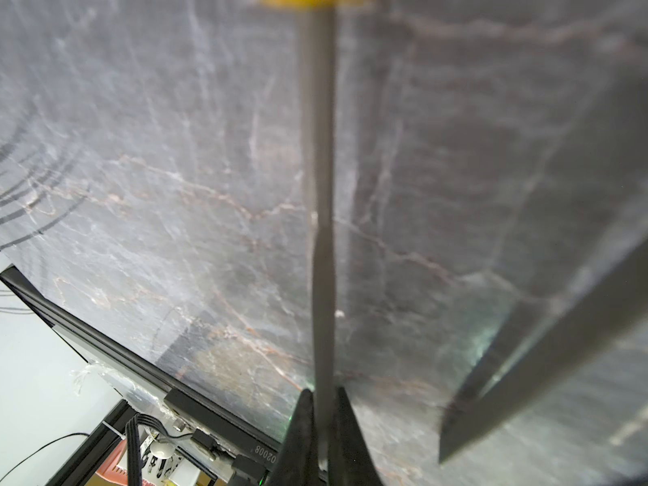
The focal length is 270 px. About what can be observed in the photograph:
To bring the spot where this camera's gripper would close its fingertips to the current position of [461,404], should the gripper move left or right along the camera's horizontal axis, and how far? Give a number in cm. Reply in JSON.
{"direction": "right", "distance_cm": 3.6}

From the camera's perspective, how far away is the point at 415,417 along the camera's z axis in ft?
0.269

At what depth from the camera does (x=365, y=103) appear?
3.9cm

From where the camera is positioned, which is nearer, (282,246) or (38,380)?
(282,246)

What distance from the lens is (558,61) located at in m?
0.029

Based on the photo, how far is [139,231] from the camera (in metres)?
0.089

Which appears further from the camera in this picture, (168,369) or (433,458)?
(168,369)

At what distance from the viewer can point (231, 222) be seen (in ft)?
0.219

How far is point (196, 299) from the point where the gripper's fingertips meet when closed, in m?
0.057

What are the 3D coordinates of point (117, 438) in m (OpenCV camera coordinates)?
(-0.321, 0.284, 0.415)

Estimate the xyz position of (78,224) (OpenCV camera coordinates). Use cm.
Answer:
(-9.9, -0.7, 10.8)

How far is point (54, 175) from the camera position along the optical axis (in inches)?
3.67

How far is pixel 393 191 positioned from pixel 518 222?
0.059ft

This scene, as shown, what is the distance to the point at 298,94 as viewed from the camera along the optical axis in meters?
0.042

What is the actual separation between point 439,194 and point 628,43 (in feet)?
0.072

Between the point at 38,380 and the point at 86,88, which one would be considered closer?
the point at 86,88

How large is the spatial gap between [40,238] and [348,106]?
7.21 inches

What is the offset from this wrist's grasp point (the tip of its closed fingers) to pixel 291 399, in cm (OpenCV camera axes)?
(-1.3, 1.3, 2.3)

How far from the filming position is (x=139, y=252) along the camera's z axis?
0.099 metres

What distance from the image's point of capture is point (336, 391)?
89 millimetres

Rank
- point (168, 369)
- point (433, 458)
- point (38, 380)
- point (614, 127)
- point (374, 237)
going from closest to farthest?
1. point (614, 127)
2. point (374, 237)
3. point (433, 458)
4. point (168, 369)
5. point (38, 380)

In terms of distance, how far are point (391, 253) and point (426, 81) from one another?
0.089ft

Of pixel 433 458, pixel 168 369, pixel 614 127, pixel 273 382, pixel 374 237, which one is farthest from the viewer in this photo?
pixel 168 369

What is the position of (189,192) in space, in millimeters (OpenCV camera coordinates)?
(-33, -12, 67)

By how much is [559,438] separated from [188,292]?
0.369 feet

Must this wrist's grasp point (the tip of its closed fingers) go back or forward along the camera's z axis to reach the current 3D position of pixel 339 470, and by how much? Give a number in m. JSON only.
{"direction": "back", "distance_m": 0.035}

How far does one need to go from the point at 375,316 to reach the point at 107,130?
0.078 m
